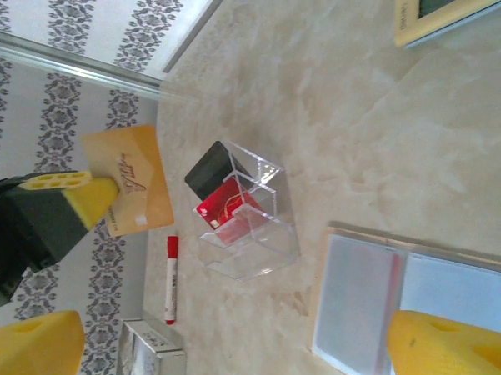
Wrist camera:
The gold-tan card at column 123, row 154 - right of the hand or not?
No
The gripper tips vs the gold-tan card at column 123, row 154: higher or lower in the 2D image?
Lower
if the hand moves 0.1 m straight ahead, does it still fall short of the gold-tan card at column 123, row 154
Yes
